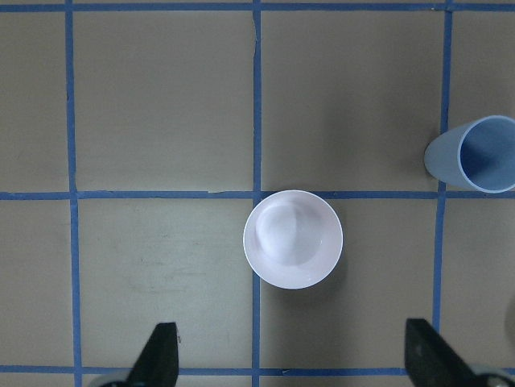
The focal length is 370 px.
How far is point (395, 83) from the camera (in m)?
0.479
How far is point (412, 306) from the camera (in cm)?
49.7
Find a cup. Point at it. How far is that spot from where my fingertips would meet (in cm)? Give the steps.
Where the fingertips would meet: at (288, 329), depth ≈ 16.0 cm
Cup: at (472, 156), depth ≈ 46.3 cm
Ahead = object depth − fingertip depth = 46.3 − 16.0 = 30.3 cm
Right of the fingertips ≈ 25.2 cm
Down from the fingertips ≈ -10.5 cm
Straight-line distance = √(ahead² + right² + down²) = √(30.3² + 25.2² + (-10.5)²) = 40.8 cm
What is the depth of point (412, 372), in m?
0.139
